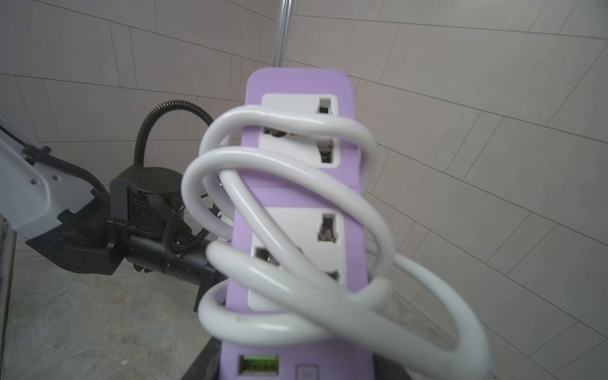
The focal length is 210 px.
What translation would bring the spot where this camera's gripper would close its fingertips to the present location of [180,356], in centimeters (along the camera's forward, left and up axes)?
(28.0, 20.2, -20.4)

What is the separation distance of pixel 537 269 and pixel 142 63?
3.330 ft

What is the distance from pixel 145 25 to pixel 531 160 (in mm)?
906

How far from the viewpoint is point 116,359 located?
35.2cm

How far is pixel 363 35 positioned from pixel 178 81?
548 millimetres

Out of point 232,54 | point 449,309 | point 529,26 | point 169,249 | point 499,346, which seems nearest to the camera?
point 449,309

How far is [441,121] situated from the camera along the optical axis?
1.570ft

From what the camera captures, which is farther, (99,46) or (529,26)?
(99,46)

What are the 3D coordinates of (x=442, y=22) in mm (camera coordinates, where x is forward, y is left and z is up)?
(449, -310, 353)

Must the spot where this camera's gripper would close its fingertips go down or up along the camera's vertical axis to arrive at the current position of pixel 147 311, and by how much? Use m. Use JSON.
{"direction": "down", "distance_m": 0.153}

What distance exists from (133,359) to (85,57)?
0.63 m

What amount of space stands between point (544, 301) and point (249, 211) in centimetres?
63.4

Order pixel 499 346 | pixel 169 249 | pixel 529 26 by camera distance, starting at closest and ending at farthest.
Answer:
pixel 169 249, pixel 529 26, pixel 499 346

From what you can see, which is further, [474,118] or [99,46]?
[99,46]

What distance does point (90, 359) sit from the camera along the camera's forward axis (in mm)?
345

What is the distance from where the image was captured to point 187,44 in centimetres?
62.0

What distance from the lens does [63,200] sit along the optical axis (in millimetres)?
209

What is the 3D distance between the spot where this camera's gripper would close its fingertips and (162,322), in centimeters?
44.3

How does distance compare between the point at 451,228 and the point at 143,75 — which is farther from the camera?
the point at 143,75

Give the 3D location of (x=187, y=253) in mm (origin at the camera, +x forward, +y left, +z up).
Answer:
(250, 127, -57)

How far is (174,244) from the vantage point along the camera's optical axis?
0.24m

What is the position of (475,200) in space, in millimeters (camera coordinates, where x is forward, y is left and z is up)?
(460, -390, 2)

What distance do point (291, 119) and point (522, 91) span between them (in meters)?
0.54

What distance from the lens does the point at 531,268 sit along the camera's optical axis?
1.375 ft

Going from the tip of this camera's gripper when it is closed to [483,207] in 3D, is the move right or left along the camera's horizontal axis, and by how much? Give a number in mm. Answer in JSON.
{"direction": "right", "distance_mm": 401}

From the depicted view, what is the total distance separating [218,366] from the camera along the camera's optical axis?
2.84 inches

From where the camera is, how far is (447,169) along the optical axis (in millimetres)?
487
